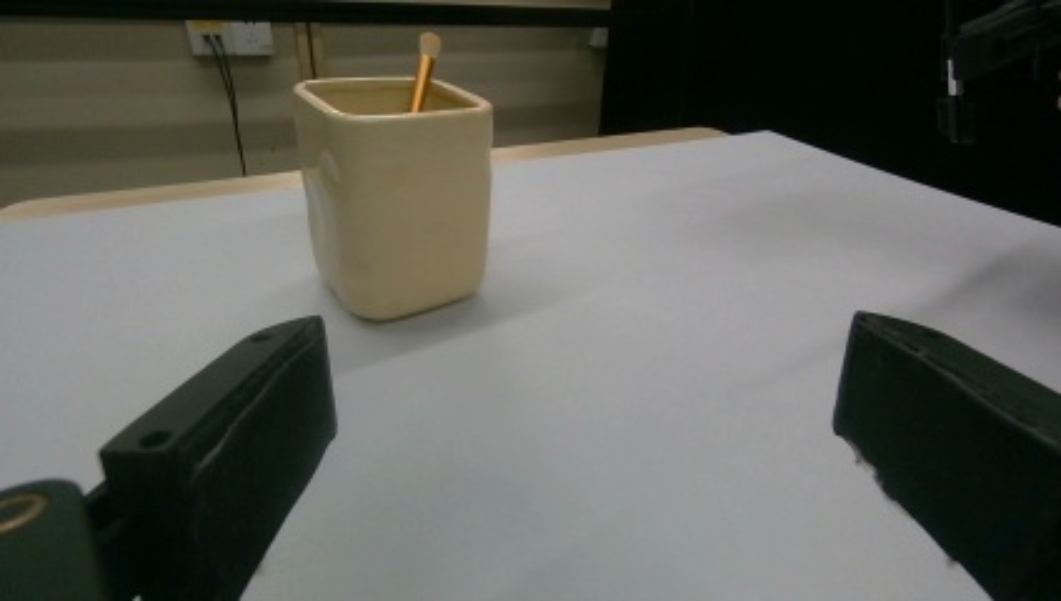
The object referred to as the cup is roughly 13.6 cm long.
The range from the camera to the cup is 25.1 cm.
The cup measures 9.2 cm across.
